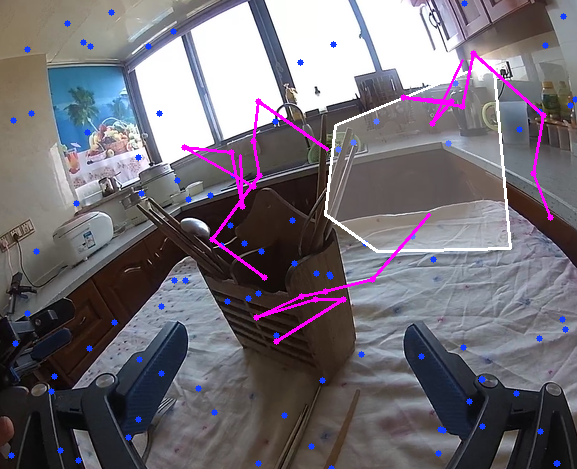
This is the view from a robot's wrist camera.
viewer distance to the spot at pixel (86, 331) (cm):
82.2
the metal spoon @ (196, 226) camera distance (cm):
29.8
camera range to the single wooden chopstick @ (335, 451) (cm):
17.1
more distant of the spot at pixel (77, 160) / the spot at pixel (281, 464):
spot at pixel (77, 160)
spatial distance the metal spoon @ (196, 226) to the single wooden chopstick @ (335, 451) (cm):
26.8
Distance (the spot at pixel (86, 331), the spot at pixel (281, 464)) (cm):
105.8
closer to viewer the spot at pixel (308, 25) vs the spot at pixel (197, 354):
spot at pixel (197, 354)
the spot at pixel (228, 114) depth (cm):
199.5
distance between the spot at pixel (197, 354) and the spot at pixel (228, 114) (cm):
203.0
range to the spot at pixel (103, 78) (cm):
166.4
